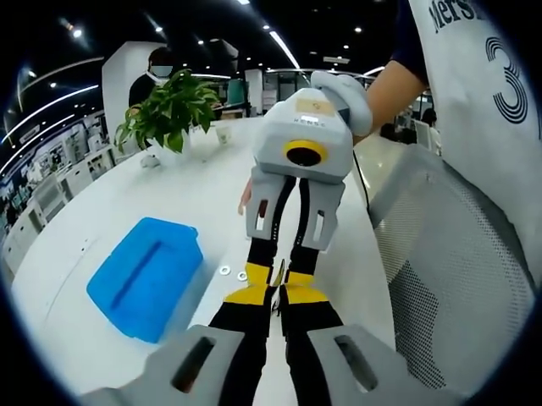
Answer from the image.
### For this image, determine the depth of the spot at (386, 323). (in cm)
roughly 14.3 cm

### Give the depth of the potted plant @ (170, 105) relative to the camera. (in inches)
roughly 15.4 in

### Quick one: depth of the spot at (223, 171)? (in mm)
roughly 507 mm

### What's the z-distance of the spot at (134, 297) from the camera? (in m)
roughly 0.168 m

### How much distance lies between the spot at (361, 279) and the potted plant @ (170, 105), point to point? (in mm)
roughly 595 mm

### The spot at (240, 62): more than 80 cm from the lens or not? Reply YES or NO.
YES

